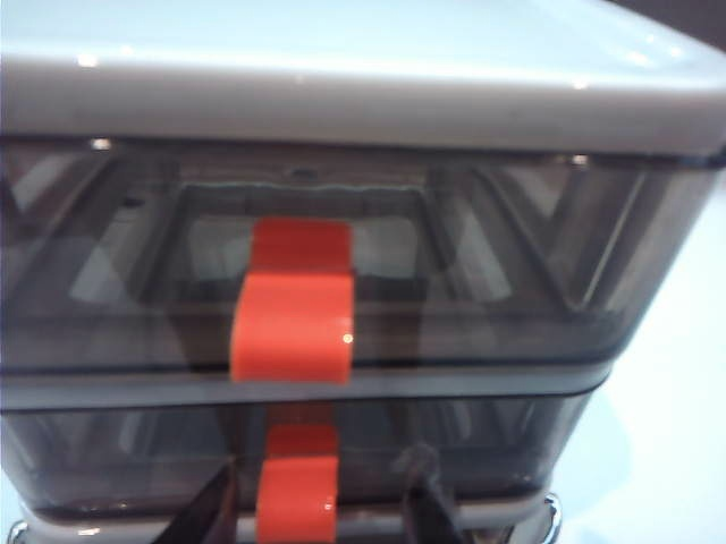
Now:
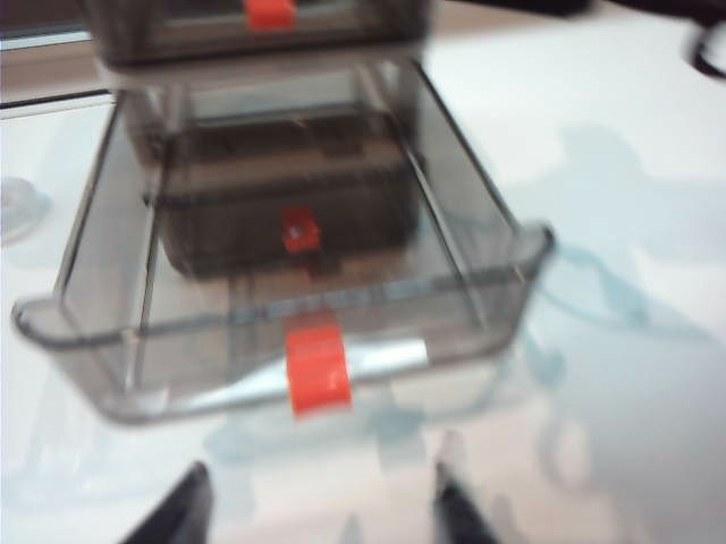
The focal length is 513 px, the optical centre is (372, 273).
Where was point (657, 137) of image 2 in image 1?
out of view
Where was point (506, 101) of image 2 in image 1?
hidden
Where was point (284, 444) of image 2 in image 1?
out of view
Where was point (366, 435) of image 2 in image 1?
out of view
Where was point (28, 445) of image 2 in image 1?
out of view
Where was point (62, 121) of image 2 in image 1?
hidden
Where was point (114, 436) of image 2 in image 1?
out of view
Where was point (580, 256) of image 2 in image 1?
out of view
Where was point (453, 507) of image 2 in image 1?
on the gripper
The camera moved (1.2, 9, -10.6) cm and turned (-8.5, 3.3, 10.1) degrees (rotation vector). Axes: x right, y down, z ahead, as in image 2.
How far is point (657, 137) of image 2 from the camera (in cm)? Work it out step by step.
Match in image 1: out of view, so can't triangulate
Depth ≈ 36.0 cm
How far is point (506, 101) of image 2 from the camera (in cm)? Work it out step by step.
Match in image 1: hidden, so can't triangulate
Depth ≈ 40.4 cm
